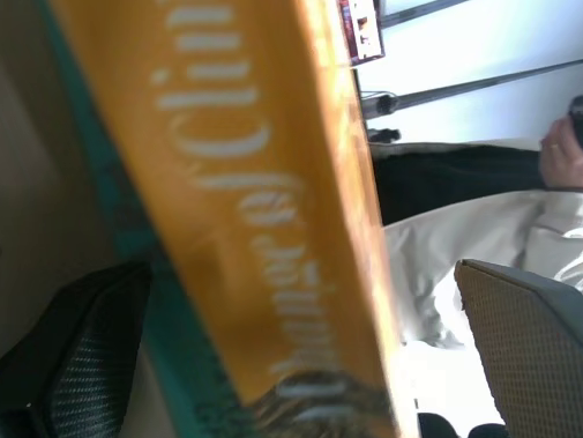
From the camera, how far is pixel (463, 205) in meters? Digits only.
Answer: 0.896
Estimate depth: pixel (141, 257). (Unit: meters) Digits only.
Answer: 0.090
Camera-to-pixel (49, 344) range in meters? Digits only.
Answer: 0.063
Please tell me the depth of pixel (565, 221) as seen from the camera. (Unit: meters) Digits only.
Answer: 0.813
